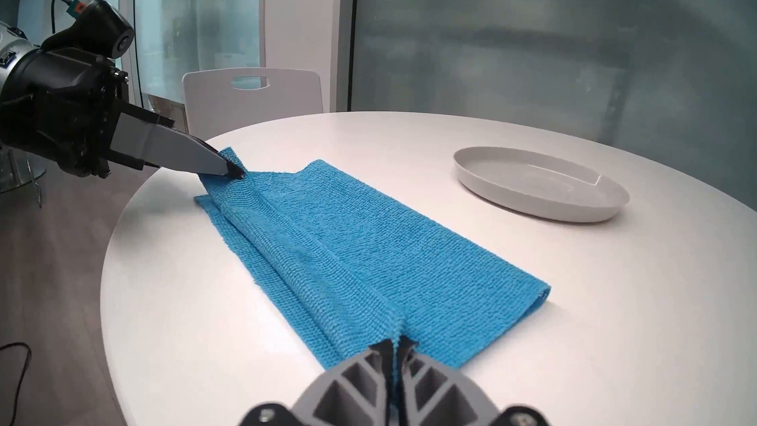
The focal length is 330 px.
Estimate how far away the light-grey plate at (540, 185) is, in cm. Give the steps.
Actual size ≈ 17.4 cm
Edge pixels: (455, 162), (622, 206)
Size in the image = √((622 − 455)² + (206 − 162)²) = 173 px
Distance from the camera = focal length × actual size / size in the image = 330 × 17.4 / 173 = 33.2 cm
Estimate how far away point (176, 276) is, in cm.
16.8
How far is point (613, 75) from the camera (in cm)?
72.4
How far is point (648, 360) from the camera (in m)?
0.148
